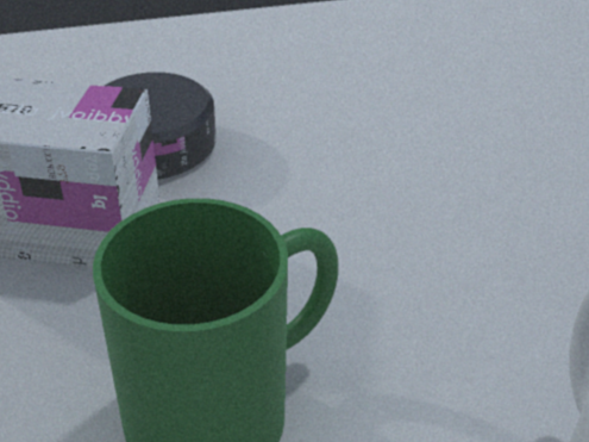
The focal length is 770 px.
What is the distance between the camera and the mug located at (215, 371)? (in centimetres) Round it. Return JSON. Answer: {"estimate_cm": 28}
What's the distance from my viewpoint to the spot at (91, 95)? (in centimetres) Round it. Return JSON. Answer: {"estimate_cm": 41}
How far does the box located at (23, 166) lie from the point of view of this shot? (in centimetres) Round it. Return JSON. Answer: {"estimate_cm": 38}
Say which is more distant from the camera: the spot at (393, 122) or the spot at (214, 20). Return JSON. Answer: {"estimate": "spot at (214, 20)"}
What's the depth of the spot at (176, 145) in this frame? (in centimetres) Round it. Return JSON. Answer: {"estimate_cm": 47}
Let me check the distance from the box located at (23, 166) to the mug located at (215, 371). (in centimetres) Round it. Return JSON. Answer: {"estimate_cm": 17}
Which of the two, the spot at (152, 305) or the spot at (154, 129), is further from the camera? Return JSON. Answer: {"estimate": "spot at (154, 129)"}
